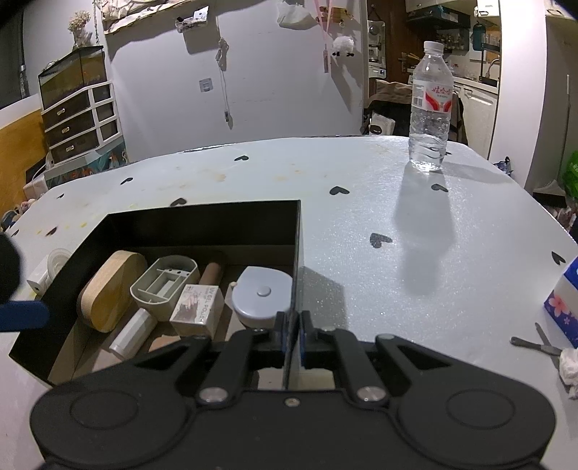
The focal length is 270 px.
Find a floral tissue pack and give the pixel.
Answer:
(565, 303)

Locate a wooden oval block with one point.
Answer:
(108, 289)

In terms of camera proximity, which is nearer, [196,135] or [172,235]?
[172,235]

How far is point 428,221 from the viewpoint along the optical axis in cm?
29.1

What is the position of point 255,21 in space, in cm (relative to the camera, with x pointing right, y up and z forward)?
(-15.4, 90.3, 76.3)

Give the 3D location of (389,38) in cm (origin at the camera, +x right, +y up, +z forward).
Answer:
(108.5, 243.2, 222.6)

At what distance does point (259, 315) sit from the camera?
0.607 ft

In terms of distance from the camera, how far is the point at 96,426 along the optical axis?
3.6 cm

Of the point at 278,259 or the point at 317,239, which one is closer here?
the point at 278,259

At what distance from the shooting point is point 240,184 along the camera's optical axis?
397 millimetres

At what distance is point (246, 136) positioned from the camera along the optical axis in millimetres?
1086

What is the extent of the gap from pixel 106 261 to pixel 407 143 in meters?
0.575

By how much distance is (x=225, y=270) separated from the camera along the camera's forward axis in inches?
9.55

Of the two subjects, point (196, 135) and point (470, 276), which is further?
point (196, 135)

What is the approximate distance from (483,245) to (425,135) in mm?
220

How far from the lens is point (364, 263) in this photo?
24.6cm

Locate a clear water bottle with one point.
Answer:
(430,111)

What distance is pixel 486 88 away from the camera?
1266 mm

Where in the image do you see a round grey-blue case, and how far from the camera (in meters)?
(262,295), 0.199 meters

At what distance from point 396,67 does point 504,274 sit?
3.236 m

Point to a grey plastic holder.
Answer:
(162,286)

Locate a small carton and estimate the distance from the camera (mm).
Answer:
[197,307], 187 mm

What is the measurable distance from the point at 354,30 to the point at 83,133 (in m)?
1.184
